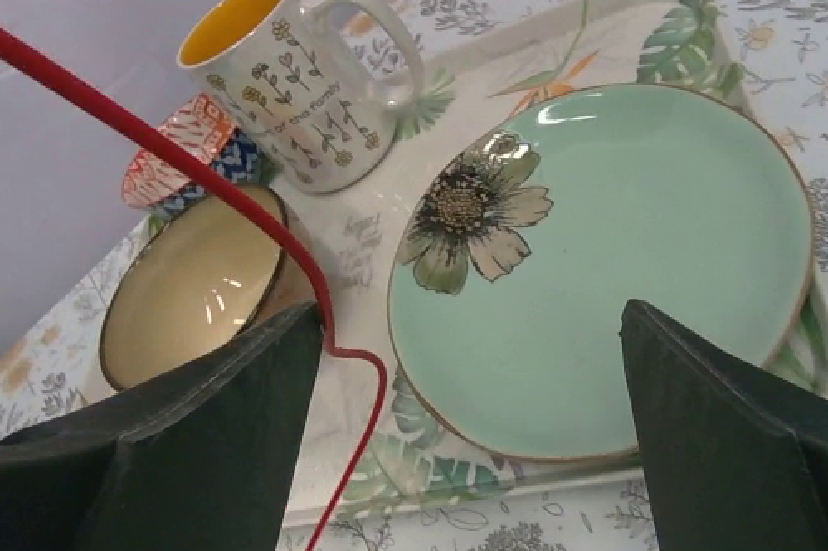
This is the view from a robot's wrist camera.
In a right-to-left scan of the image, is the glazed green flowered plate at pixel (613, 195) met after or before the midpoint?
before
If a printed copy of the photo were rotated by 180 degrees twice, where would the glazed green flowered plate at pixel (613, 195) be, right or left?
right
